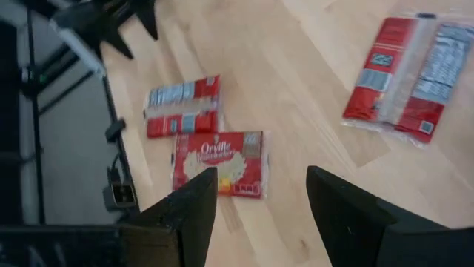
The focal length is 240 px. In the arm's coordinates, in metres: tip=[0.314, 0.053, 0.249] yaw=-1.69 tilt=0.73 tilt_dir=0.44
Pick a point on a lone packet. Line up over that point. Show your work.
Lone packet: pixel (407, 70)
Where the gripper would land: (323, 188)
Error right in the image ≈ 0.119 m
Error up in the image ≈ 0.150 m
Image right, in the arm's axes = (cos(yaw), sin(yaw)) = (cos(-1.69), sin(-1.69)) = (-0.119, -0.993)
Image up, in the arm's axes = (-sin(yaw), cos(yaw)) = (0.993, -0.119)
Move = error right · image right + error up · image up = 0.119 · (-0.119, -0.993) + 0.150 · (0.993, -0.119) = (0.135, -0.136) m
Goal = tip + move = (0.314, 0.053) + (0.135, -0.136) = (0.449, -0.083) m
Distance to move = √(0.135² + (-0.136)²) = 0.192 m
Lined up to begin with (within 0.02 m)? 0.192 ≥ 0.02, so no
